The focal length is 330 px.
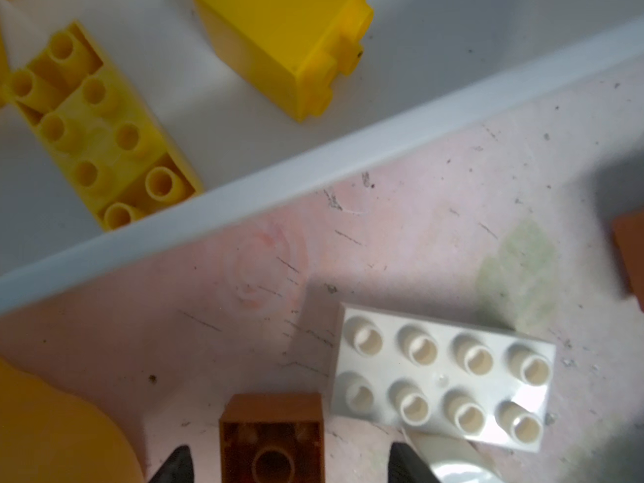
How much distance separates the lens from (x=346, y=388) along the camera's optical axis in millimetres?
98

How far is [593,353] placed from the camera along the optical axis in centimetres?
12.3

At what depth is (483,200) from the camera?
0.123 m

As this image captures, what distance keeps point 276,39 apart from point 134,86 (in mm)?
60

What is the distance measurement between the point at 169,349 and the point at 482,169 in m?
0.127

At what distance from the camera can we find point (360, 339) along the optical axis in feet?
0.330

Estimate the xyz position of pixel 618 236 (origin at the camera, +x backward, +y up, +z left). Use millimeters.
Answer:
(-121, 1, -97)

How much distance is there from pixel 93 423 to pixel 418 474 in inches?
4.09

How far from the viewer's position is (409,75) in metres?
0.122

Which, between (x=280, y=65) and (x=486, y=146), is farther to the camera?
(x=486, y=146)

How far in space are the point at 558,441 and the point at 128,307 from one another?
0.525 ft

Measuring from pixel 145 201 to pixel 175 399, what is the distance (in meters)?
0.067

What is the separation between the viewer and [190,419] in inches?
4.50

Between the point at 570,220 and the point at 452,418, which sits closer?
the point at 452,418

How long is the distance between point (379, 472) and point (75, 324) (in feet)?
0.401

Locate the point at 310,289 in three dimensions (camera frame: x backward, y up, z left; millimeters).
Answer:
(-119, -17, 5)

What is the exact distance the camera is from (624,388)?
12.3 cm

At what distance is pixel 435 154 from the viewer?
0.123 metres

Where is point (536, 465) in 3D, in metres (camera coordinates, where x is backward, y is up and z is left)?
(-0.120, -0.074, -0.075)

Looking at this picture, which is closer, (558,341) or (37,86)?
(37,86)

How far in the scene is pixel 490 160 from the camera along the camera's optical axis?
0.407 feet
